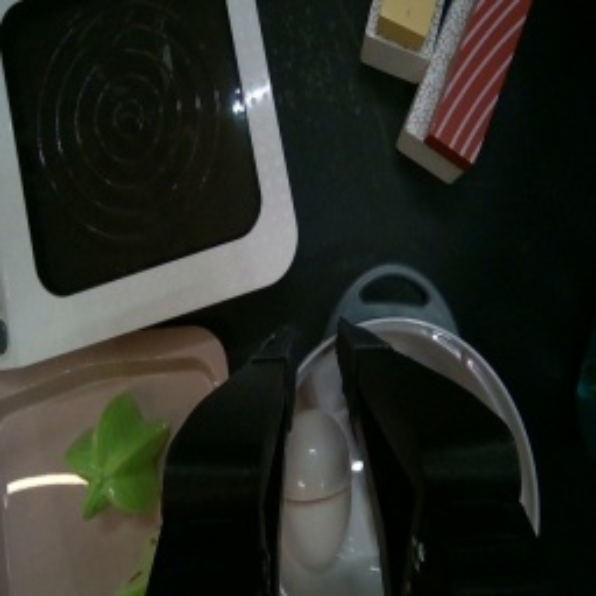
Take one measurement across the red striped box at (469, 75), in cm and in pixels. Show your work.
True size ~ 2.9 cm
Opposite edges: (451, 69), (502, 87)
Apparent size = sqrt((502 - 451)**2 + (87 - 69)**2) = 54 px
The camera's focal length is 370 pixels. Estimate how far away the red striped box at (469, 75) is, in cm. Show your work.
Depth = focal length * true size / apparent size = 370 * 2.9 / 54 = 19.9 cm
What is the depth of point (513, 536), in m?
0.067
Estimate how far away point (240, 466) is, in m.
0.071
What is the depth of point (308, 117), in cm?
23.0
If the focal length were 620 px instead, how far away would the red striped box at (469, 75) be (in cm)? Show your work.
Depth = focal length * true size / apparent size = 620 * 2.9 / 54 = 33.3 cm
